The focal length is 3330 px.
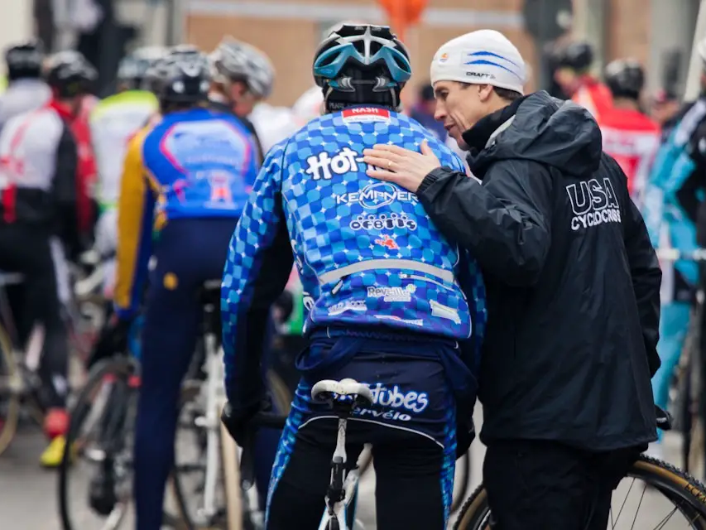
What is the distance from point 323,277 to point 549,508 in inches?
34.2

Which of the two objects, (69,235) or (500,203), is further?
(69,235)

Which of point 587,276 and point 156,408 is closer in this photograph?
point 587,276

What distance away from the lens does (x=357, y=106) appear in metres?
9.20

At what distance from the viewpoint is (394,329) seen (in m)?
8.66

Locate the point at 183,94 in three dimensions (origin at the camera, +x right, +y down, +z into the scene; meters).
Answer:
(-0.70, -0.70, 13.65)

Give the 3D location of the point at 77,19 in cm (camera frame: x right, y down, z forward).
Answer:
(-416, -370, 5020)

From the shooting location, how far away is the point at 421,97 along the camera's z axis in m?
35.3

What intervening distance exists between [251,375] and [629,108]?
1104 cm

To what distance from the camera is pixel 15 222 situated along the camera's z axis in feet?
63.8

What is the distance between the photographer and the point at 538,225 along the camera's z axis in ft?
28.1

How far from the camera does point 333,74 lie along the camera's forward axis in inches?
361

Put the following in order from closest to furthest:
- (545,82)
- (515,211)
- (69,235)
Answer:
(515,211)
(69,235)
(545,82)

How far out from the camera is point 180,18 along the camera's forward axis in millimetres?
52925

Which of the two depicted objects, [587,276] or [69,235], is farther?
[69,235]

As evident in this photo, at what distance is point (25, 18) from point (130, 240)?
3040 centimetres

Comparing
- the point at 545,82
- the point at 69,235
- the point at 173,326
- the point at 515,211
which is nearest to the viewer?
the point at 515,211

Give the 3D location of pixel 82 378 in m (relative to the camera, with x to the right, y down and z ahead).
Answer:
(-2.01, 0.85, 24.71)

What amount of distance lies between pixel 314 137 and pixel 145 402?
4392 mm

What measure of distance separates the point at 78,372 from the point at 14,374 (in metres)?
5.57

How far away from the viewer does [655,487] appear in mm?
9676

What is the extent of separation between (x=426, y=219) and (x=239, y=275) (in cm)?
79

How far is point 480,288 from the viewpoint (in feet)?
29.8
